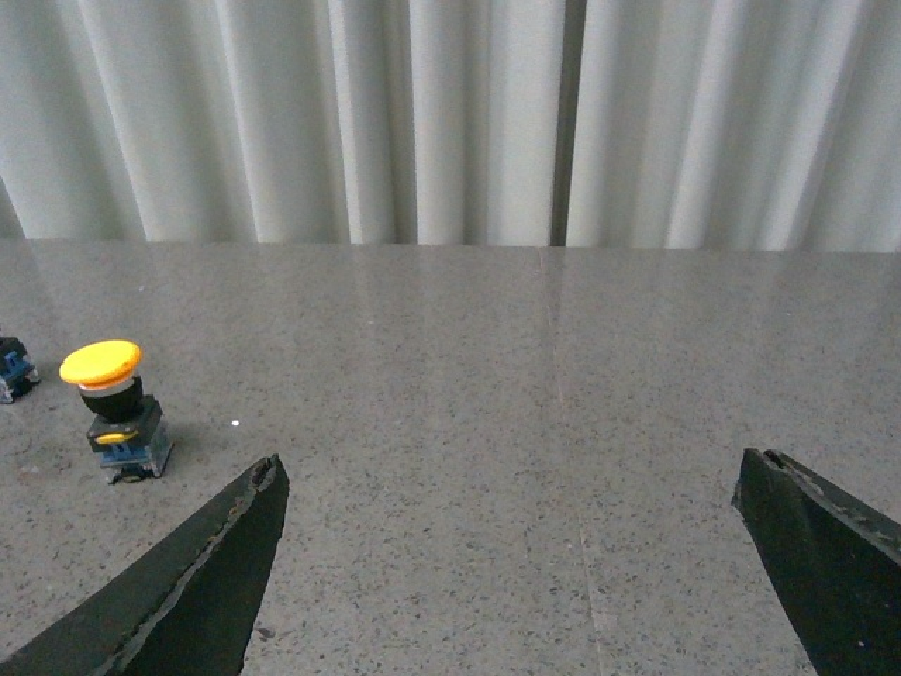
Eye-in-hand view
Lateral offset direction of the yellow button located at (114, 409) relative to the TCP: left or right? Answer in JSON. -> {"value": "left"}
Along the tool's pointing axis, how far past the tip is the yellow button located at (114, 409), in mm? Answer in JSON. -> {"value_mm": 168}
